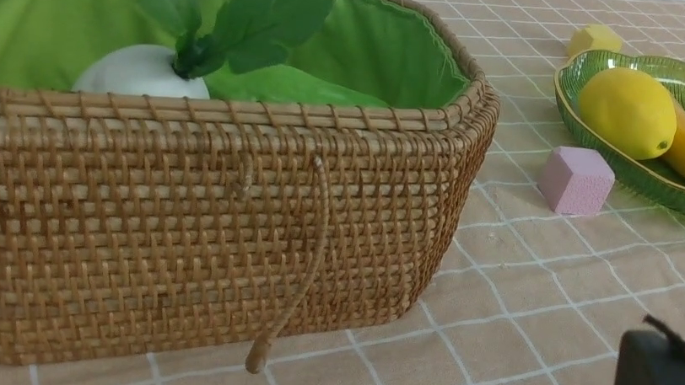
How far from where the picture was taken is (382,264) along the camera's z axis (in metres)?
0.367

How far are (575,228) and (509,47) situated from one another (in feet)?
0.935

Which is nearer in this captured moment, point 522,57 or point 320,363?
point 320,363

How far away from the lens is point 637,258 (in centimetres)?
48.5

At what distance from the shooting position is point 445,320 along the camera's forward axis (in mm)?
403

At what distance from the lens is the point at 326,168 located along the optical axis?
320mm

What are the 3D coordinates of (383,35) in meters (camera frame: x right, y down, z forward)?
(0.024, -0.090, 0.437)

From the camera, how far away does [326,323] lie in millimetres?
380

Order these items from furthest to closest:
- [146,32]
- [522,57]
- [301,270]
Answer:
[522,57] → [146,32] → [301,270]

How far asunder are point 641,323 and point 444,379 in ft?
0.466

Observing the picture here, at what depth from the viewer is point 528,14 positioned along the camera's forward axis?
825 millimetres

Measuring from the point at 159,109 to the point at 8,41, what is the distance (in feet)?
0.434

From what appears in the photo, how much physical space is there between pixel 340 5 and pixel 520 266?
188 mm

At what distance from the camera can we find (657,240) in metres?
0.512

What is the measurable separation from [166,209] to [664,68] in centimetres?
54.0

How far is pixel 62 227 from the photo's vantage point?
0.299m

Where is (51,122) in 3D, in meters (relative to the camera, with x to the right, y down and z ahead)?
(-0.103, -0.025, 0.280)

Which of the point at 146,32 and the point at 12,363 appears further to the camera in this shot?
the point at 146,32

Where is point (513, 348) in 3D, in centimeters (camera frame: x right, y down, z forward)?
(9.0, 8.2, 39.6)

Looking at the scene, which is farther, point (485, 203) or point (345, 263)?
point (485, 203)

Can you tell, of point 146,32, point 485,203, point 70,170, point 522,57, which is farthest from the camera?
point 522,57

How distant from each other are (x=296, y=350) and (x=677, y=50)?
2.161ft

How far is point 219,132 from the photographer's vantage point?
300mm
